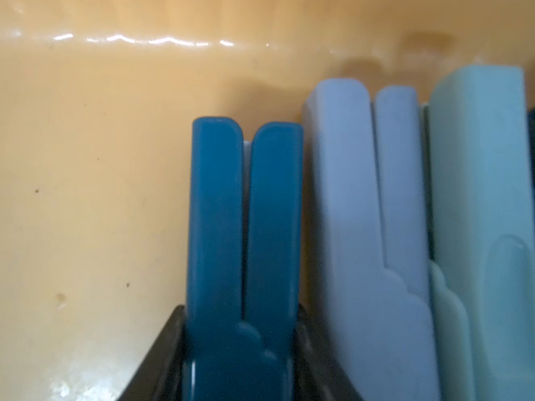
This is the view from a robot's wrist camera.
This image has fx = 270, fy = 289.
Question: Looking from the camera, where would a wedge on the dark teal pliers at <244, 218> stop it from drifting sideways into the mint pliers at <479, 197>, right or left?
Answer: right

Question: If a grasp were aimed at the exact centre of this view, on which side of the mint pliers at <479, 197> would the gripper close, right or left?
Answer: left

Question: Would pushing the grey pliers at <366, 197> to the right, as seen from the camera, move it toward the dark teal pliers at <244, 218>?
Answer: no

